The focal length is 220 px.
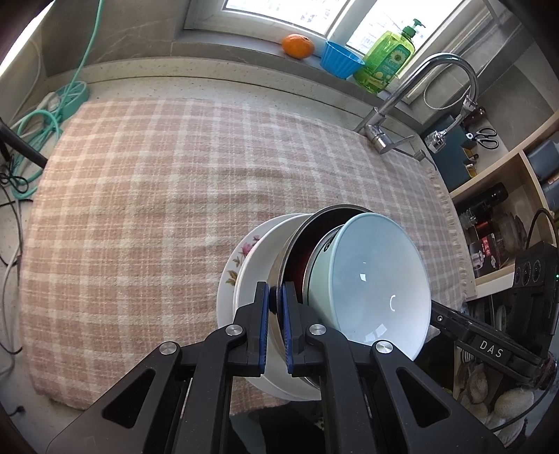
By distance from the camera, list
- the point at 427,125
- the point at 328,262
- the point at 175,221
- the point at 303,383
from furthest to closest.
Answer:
the point at 427,125, the point at 175,221, the point at 303,383, the point at 328,262

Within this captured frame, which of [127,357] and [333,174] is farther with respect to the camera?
[333,174]

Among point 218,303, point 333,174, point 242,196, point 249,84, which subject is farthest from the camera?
point 249,84

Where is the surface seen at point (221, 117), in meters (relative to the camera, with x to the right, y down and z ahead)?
(-0.084, -0.177, 0.291)

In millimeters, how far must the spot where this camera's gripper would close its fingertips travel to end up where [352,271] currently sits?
53

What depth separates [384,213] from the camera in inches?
13.36

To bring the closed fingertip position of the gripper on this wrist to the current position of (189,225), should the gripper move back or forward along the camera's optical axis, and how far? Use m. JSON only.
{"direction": "forward", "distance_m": 0.084}

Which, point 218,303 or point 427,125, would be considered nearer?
point 218,303

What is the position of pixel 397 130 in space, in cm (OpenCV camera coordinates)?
(41.4, -34.4, 58.4)

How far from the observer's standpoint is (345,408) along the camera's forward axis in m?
0.040

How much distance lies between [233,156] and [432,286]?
43.0cm

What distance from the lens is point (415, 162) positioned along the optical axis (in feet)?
1.652

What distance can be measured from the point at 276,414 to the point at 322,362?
18.2cm

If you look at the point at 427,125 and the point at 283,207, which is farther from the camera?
the point at 427,125

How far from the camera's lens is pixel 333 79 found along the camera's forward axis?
0.424m

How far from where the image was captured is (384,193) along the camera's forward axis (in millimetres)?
365

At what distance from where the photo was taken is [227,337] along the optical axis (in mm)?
73

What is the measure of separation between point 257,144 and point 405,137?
0.621 m

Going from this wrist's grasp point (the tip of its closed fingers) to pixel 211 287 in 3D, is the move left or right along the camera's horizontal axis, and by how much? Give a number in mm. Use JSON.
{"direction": "left", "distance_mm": 63}

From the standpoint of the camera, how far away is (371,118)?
38.1 centimetres

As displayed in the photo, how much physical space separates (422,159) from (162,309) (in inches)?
28.57

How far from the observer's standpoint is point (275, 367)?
0.460 ft

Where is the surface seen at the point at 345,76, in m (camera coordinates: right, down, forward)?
(0.173, -0.387, 0.413)

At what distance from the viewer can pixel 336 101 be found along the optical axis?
0.478 m

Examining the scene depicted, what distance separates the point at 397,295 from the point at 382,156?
14.91 inches

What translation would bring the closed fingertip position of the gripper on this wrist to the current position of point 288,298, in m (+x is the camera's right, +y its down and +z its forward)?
(0.006, -0.002, -0.029)

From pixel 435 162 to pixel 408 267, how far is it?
0.650 meters
